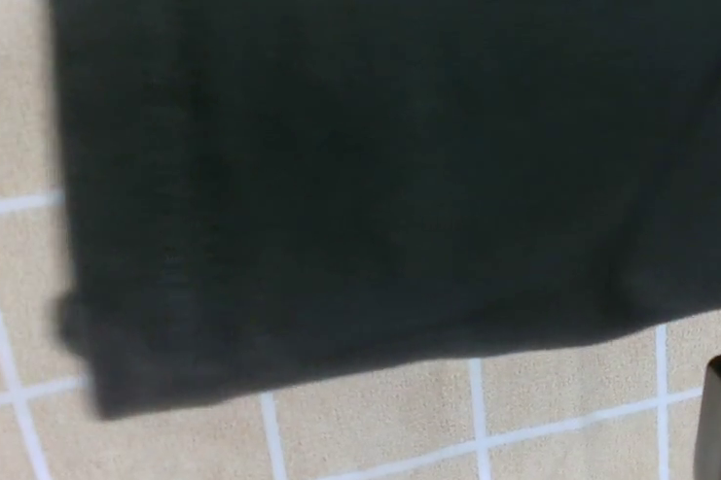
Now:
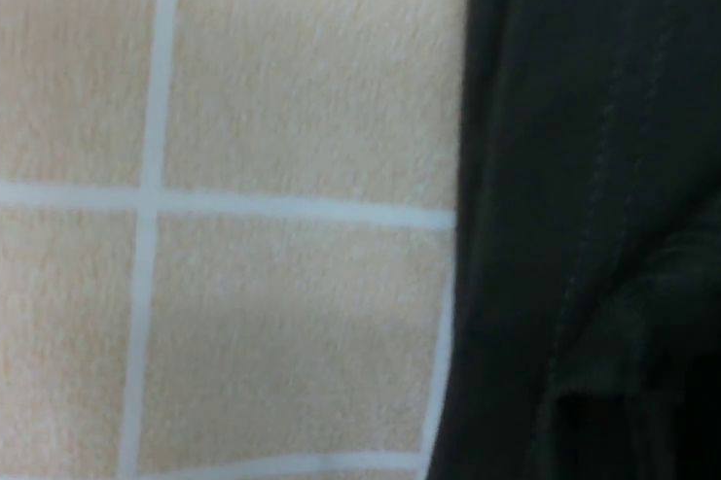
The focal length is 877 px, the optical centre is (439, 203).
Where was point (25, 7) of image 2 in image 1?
out of view
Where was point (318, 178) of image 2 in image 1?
out of view
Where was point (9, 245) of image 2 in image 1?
out of view
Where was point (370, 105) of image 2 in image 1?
out of view
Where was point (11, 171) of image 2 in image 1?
out of view
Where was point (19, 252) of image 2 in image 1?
out of view
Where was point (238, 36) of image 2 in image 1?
out of view
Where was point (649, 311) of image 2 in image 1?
out of view
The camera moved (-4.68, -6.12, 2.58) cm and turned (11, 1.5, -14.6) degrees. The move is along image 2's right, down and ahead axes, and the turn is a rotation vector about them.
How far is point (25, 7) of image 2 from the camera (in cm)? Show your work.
Match in image 1: out of view, so can't triangulate
Estimated depth ≈ 10.8 cm
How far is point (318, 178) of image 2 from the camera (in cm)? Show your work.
Match in image 1: out of view, so can't triangulate
Estimated depth ≈ 12.4 cm
